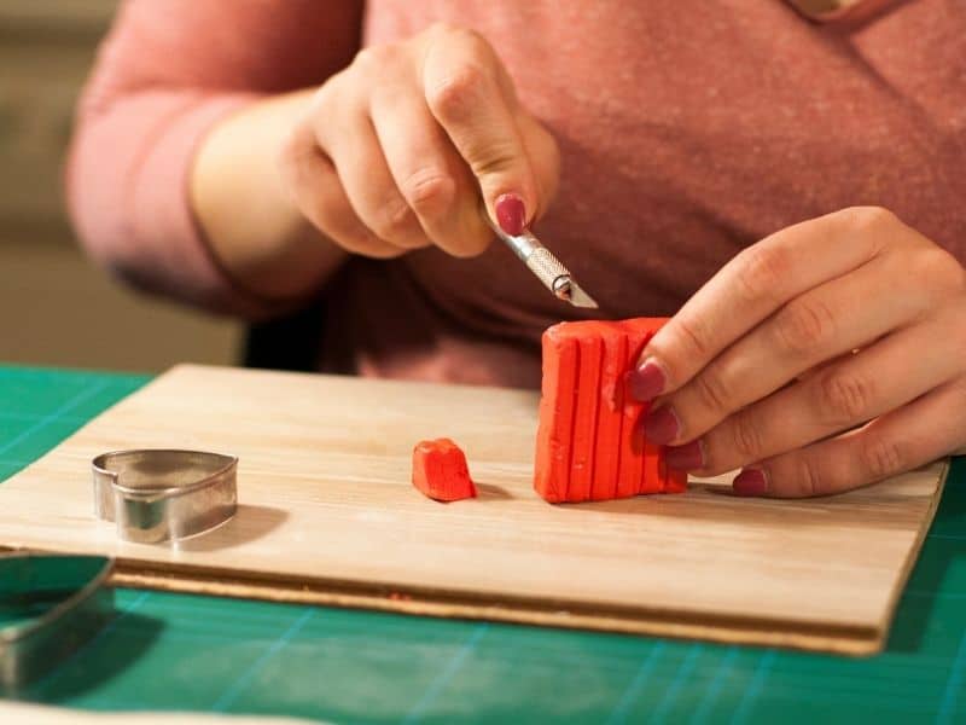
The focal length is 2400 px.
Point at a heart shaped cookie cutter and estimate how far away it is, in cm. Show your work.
Position in the image: (164, 492)
Edge pixels: (94, 493), (236, 491)
Size in the image = sqrt((236 - 94)^2 + (493 - 491)^2) = 142 px
Actual size ≈ 4.1 cm
Depth = focal length * actual size / size in the image = 2400 * 4.1 / 142 = 69.3 cm
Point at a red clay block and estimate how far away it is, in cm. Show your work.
Position in the image: (597, 415)
Edge pixels: (589, 320), (601, 499)
Size in the image = sqrt((601 - 589)^2 + (499 - 320)^2) = 179 px
Actual size ≈ 5.3 cm
Depth = focal length * actual size / size in the image = 2400 * 5.3 / 179 = 71.1 cm
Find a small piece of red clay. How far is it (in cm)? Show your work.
Position in the image: (442, 471)
Edge pixels: (418, 444), (465, 498)
Size in the image = sqrt((465 - 418)^2 + (498 - 444)^2) = 72 px
Actual size ≈ 2.2 cm
Depth = focal length * actual size / size in the image = 2400 * 2.2 / 72 = 73.3 cm
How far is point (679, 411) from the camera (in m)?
0.714
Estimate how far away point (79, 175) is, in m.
1.016
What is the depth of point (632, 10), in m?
0.848
